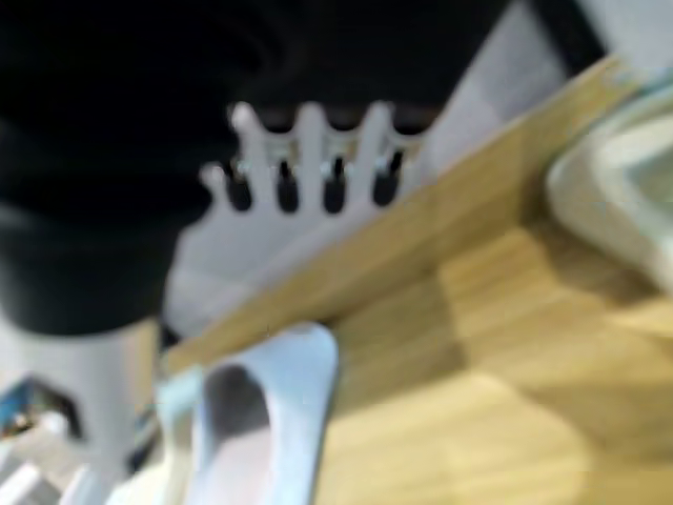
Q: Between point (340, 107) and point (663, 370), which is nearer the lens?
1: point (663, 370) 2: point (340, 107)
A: 2: point (340, 107)
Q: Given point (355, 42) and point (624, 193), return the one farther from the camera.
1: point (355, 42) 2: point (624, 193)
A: 2: point (624, 193)
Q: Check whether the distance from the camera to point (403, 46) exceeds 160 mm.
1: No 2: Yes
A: 1: No
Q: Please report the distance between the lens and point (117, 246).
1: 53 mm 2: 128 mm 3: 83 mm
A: 3: 83 mm
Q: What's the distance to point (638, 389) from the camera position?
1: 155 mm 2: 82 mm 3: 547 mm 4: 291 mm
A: 1: 155 mm
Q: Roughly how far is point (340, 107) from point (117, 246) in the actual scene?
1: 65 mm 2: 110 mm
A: 1: 65 mm
